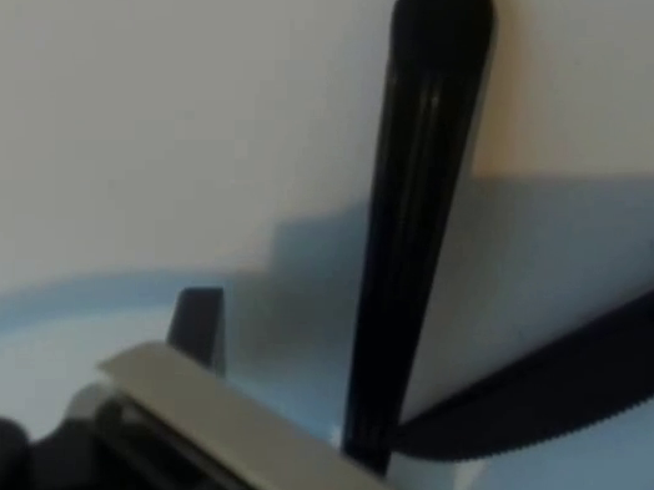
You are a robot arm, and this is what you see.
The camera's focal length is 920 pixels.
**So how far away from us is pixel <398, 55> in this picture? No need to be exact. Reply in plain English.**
The z-distance from the camera to pixel <398, 55> is 14 cm.

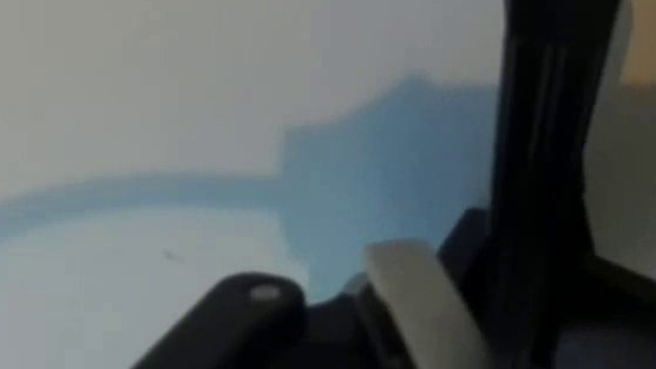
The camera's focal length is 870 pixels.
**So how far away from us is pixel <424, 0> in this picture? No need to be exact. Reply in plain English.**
The z-distance from the camera to pixel <424, 0> is 15 cm.

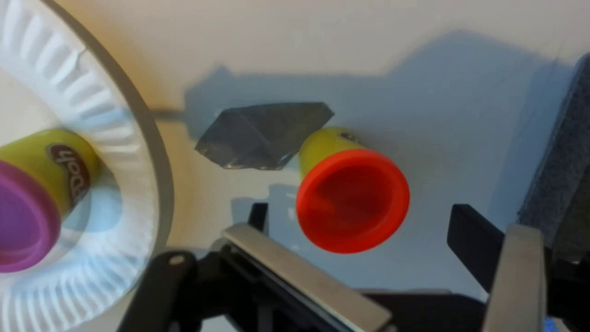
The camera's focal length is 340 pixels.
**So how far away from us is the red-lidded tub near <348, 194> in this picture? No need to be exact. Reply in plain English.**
The z-distance from the camera to the red-lidded tub near <348, 194> is 15 cm.

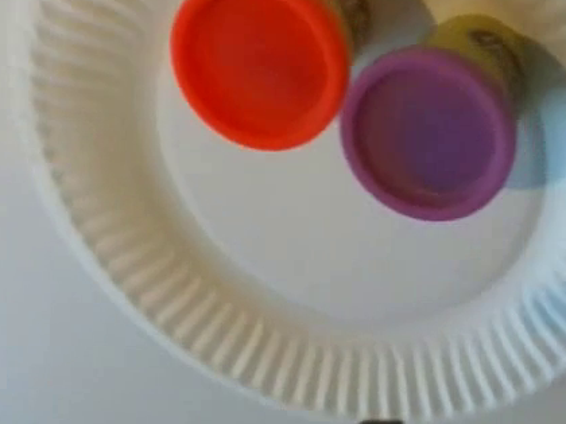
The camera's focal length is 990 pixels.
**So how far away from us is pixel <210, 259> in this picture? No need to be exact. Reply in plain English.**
The z-distance from the camera to pixel <210, 259> is 40 cm.

